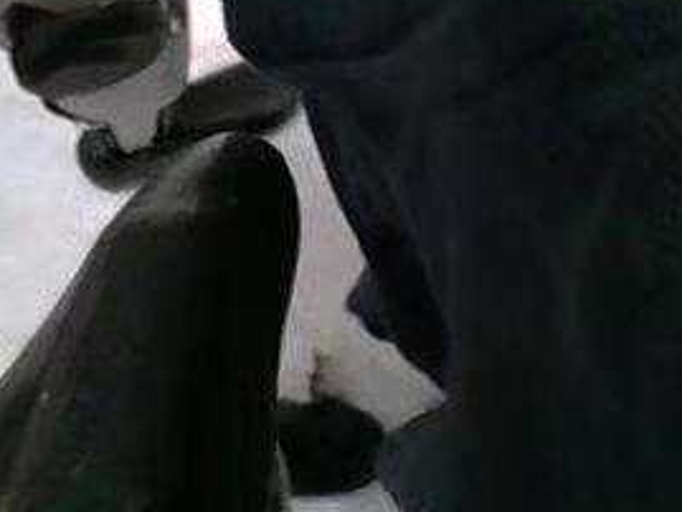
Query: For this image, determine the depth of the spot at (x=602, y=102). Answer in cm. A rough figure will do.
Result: Maybe 7 cm.
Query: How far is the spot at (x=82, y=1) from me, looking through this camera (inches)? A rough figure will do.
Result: Looks like 17 in.
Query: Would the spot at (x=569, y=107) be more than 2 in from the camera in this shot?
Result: yes
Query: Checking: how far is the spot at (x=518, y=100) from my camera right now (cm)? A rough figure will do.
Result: Close to 7 cm.
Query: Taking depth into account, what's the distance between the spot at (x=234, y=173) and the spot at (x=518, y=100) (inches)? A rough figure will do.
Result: Roughly 1 in.
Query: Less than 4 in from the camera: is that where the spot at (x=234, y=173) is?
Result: yes
